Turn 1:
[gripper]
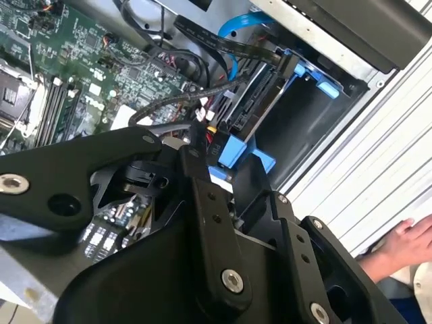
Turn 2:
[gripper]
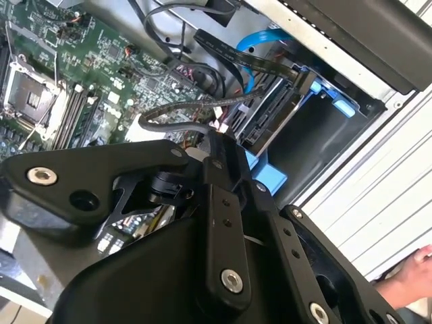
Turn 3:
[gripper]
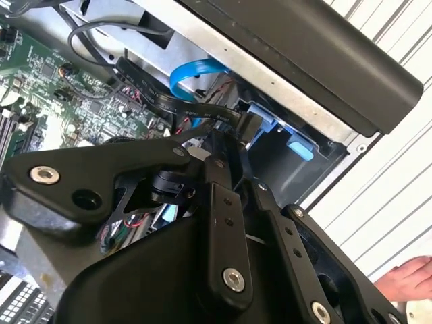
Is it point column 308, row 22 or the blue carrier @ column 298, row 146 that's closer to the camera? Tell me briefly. Pretty sure it's point column 308, row 22.
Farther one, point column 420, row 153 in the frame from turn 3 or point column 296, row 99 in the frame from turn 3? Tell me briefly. That would be point column 420, row 153 in the frame from turn 3.
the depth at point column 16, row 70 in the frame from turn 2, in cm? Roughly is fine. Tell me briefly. Its depth is about 35 centimeters.
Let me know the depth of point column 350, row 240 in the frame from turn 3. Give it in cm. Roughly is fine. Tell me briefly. Maybe 38 centimeters.
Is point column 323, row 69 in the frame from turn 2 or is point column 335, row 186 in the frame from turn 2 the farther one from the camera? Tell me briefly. point column 335, row 186 in the frame from turn 2
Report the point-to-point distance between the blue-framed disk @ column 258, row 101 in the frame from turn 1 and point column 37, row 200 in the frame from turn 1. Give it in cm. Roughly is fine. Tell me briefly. ~17 centimeters
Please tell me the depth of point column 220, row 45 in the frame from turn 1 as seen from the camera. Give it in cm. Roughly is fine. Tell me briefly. 16 centimeters or so.
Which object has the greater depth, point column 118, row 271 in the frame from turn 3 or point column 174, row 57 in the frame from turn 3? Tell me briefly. My answer is point column 174, row 57 in the frame from turn 3.
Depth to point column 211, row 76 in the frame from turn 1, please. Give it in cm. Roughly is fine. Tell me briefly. Roughly 33 centimeters from the viewpoint.
